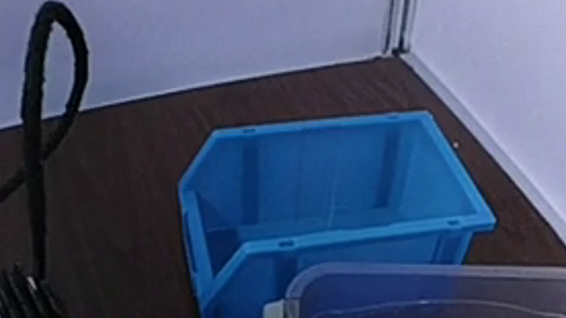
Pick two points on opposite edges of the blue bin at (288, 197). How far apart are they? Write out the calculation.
Actual size ~ 24.3 cm
Opposite edges: (187, 248), (455, 158)
Apparent size = sqrt((455 - 187)**2 + (248 - 158)**2) = 283 px
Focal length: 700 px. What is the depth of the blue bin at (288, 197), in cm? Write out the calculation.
Distance = focal length * actual size / apparent size = 700 * 24.3 / 283 = 60.1 cm
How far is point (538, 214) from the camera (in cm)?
69.5
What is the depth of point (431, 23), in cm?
86.2
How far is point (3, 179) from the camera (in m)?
0.743
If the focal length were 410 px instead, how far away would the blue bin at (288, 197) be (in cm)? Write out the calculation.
Distance = focal length * actual size / apparent size = 410 * 24.3 / 283 = 35.2 cm
